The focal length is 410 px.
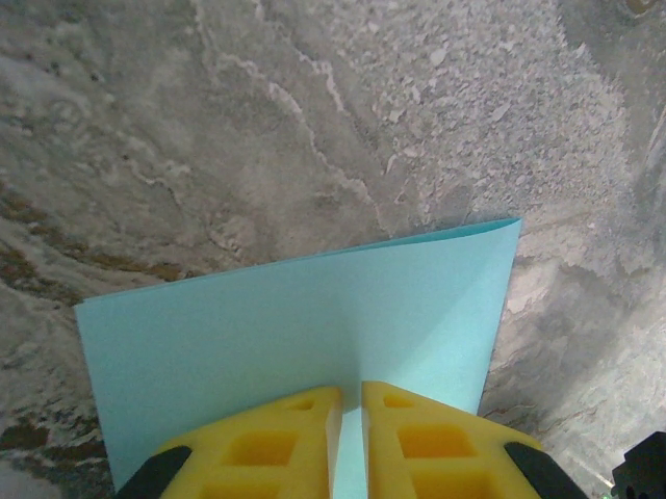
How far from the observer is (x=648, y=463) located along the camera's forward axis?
0.129 meters

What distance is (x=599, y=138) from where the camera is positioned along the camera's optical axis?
0.378ft

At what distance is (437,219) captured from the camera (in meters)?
0.090

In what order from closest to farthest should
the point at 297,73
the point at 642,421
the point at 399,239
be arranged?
1. the point at 297,73
2. the point at 399,239
3. the point at 642,421

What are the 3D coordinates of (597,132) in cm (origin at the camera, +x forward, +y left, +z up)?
(11.4, -7.3, 3.3)

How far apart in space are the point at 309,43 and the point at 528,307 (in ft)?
0.342

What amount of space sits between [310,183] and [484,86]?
4.4 cm

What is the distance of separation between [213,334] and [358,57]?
2.02 inches

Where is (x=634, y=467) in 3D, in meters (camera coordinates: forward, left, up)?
(0.136, -0.100, -0.073)

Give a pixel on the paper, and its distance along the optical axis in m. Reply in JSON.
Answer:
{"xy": [303, 323], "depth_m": 0.078}

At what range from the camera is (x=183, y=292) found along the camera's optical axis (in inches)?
2.47

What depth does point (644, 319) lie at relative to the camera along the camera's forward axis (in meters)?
0.198

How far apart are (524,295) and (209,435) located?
97mm

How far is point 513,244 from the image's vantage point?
10.9cm

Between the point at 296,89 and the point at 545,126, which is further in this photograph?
the point at 545,126

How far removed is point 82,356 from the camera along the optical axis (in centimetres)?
5.8

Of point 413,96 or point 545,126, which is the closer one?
point 413,96

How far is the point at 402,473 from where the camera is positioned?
56 mm
